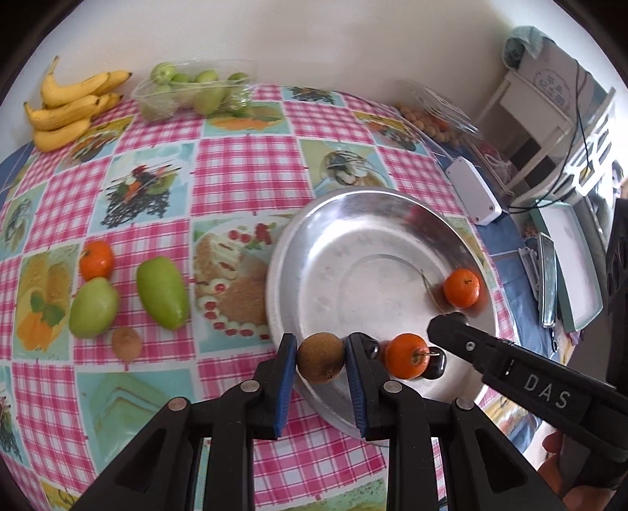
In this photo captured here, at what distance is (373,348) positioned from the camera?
0.16 m

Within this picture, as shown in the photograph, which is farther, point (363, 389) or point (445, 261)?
point (445, 261)

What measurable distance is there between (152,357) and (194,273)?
76 mm

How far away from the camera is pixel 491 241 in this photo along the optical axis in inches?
12.45

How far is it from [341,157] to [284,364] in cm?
27.2

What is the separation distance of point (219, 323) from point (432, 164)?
40.0 cm

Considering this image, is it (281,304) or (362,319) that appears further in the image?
(362,319)

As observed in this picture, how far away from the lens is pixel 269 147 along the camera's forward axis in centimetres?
27.3

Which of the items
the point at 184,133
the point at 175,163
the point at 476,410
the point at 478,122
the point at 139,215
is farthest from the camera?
the point at 478,122

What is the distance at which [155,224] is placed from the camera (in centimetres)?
18.9

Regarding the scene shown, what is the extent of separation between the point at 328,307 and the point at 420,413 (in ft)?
0.45

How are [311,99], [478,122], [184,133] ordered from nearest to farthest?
[184,133]
[311,99]
[478,122]

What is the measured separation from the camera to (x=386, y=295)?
0.706ft

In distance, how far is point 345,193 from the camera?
0.22 m

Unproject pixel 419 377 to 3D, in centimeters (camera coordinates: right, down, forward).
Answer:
(9.4, 10.8, 18.1)

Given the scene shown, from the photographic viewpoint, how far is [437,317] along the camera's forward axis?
5.55 inches

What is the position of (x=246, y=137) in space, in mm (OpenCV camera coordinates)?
(-85, -150, 272)

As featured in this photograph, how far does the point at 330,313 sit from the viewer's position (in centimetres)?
19.3

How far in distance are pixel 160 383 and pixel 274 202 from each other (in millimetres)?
190

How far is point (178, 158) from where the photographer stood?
9.17 inches

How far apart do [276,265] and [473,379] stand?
208mm

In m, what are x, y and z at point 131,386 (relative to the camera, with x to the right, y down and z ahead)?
(-0.138, 0.093, 0.121)

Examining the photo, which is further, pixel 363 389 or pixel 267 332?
pixel 267 332
